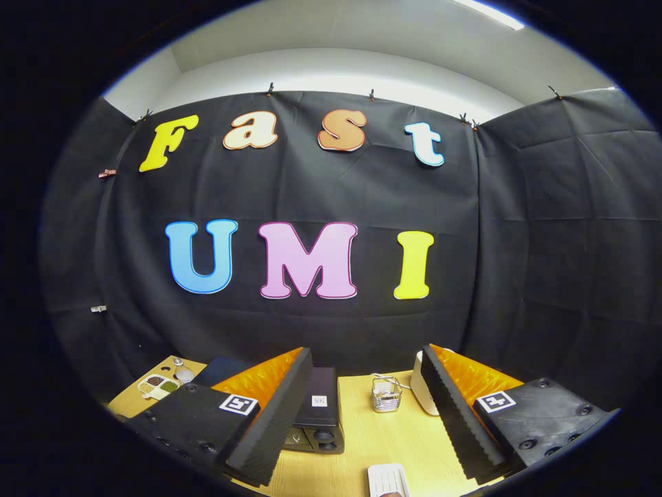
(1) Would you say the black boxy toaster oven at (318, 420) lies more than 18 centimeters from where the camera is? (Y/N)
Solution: Y
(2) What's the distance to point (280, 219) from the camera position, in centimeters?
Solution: about 86.9 centimeters
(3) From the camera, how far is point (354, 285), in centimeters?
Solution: about 88.7 centimeters
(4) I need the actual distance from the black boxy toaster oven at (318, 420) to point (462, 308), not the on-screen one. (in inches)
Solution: about 36.8 inches
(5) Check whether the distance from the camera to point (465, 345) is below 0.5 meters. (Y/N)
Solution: N
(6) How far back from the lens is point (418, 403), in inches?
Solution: about 17.7 inches
